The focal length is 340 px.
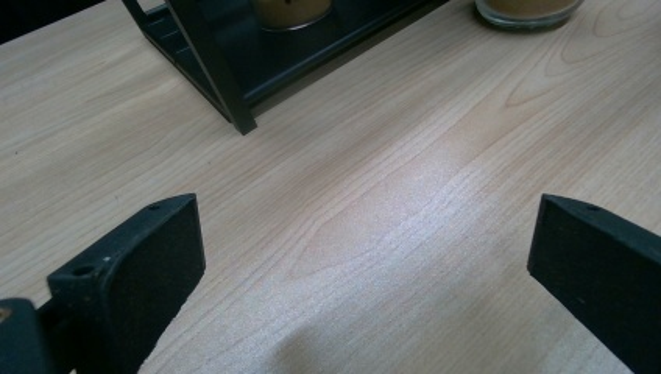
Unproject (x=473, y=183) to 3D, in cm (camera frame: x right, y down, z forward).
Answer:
(3.6, -0.1, 8.6)

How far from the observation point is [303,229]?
0.284 ft

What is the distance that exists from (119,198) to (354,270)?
83 mm

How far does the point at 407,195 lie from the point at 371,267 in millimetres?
22

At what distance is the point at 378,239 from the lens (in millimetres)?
80

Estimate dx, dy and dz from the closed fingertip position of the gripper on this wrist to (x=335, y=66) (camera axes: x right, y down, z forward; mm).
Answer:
(-7, -57, 25)

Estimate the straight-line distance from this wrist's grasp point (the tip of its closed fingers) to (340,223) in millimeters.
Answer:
29

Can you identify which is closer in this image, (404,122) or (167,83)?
(404,122)

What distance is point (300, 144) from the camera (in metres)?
0.110

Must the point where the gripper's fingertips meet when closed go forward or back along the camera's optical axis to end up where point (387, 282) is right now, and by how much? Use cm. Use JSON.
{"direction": "back", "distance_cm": 4.1}

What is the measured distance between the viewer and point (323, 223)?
0.087m

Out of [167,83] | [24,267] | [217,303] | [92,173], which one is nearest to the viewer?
[217,303]

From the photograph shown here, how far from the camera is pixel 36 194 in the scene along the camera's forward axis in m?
0.122

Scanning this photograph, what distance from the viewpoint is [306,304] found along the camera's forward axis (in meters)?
0.073

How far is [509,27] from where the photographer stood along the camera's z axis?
13.2 centimetres

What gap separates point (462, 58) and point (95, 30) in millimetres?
260

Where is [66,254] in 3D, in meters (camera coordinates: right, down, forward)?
(-0.077, 0.020, 0.098)

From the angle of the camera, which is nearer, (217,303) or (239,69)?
(217,303)

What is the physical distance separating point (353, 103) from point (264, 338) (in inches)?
3.18

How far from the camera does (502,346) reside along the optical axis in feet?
0.199

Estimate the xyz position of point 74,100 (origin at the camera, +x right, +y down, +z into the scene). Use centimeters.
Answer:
(-13.0, -4.4, 17.1)

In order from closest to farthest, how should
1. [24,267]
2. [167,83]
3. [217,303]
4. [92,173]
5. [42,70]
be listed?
[217,303]
[24,267]
[92,173]
[167,83]
[42,70]

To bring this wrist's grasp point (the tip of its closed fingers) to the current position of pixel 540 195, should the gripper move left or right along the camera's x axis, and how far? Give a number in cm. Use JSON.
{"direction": "right", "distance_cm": 4.0}

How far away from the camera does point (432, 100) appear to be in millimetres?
111

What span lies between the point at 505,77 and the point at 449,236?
66 mm

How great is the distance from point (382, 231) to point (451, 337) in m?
0.027
